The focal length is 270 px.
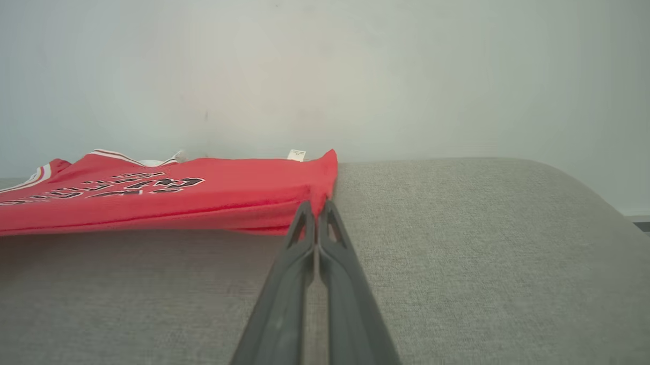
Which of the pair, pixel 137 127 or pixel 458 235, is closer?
pixel 458 235

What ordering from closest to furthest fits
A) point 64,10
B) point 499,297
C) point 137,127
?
point 499,297 → point 64,10 → point 137,127

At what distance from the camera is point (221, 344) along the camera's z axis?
141 mm

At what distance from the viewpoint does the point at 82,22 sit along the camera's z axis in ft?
1.287

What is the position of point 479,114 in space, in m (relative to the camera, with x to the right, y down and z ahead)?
(0.286, -0.125, 0.480)

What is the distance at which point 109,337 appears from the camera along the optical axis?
14.1 cm

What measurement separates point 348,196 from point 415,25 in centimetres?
31.7

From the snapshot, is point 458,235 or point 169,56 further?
point 169,56

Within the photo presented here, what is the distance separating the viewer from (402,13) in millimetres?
387

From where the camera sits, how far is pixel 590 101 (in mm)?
458

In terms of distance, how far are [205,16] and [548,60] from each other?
55.7cm

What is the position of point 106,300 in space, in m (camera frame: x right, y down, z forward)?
(-0.135, 0.073, 0.158)

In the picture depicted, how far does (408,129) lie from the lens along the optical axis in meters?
0.500

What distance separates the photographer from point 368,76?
0.443 meters

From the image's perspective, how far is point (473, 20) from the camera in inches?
15.32

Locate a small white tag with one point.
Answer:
(297, 155)

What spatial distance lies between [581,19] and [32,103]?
38.22 inches

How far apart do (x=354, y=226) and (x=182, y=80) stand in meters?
0.416

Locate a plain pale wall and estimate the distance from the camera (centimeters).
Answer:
(358, 68), 43.5 centimeters
